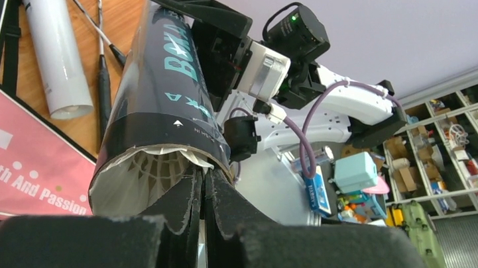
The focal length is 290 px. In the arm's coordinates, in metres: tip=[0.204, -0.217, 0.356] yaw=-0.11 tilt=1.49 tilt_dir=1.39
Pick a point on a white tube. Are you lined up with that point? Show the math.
White tube: at (66, 88)
Going straight down, the gripper lands at: (22, 244)
Gap right in the picture ≈ -0.016 m (measured parallel to the ground, though from here the point appears right of the landing spot)
Gap up in the picture ≈ 0.219 m
Picture right, in the arm's axes = (cos(yaw), sin(yaw)) = (cos(-0.11), sin(-0.11)) = (0.994, -0.110)
Picture up, in the arm's axes = (-sin(yaw), cos(yaw)) = (0.110, 0.994)
Move = gap right · picture right + gap up · picture up = -0.016 · (0.994, -0.110) + 0.219 · (0.110, 0.994) = (0.008, 0.219) m
Goal = tip + move = (0.204, -0.217) + (0.008, 0.219) = (0.212, 0.002) m
Distance to move = √(0.008² + 0.219²) = 0.219 m
Lined up (within 0.02 m)? 0.219 ≥ 0.02, so no
